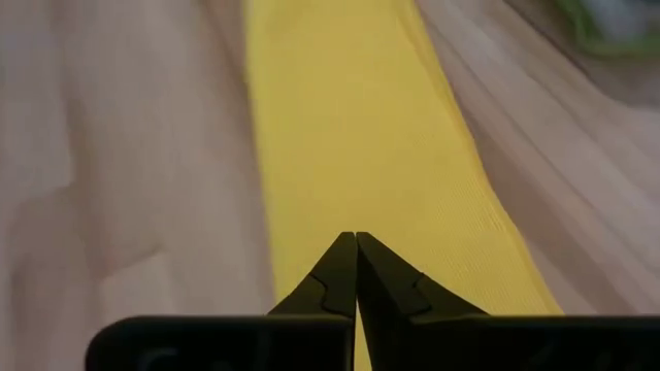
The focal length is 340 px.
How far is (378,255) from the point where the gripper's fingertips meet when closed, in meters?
0.02

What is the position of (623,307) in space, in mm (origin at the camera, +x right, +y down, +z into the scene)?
(166, 67, 185)

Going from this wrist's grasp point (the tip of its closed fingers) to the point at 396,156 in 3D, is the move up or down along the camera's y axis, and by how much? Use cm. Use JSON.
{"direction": "up", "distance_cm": 4.0}

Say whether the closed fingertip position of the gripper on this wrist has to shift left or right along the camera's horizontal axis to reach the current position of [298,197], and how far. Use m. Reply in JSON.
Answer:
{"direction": "left", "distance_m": 0.029}

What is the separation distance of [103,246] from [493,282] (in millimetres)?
240

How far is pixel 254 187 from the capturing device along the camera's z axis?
22.5 centimetres

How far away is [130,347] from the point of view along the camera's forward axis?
3.5cm

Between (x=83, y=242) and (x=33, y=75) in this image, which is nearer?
(x=83, y=242)

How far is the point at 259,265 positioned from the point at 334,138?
0.333 ft

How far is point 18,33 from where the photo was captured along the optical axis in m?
0.30

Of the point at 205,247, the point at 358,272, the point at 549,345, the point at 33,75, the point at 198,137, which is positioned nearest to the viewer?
the point at 549,345

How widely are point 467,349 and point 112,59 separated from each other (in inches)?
13.39

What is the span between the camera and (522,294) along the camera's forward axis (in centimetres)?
19.0

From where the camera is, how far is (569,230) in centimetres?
20.5

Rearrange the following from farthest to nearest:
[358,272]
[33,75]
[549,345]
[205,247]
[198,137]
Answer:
[33,75] > [198,137] > [205,247] > [358,272] > [549,345]

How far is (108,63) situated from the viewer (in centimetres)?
28.1

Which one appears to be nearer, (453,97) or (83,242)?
(83,242)

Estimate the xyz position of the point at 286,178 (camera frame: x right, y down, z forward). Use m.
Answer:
(-0.027, -0.006, 0.227)

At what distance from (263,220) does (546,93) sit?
0.751 feet

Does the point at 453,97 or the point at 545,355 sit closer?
the point at 545,355

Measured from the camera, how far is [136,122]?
253mm

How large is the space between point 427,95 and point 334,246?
196mm

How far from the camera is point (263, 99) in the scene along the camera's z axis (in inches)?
10.13

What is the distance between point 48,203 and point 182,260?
10.8 cm

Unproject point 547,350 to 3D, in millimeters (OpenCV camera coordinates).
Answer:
(24, 18, 36)

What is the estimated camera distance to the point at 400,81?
26.0cm

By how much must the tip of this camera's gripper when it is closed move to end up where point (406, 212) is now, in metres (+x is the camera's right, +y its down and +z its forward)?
(0.041, -0.002, 0.104)
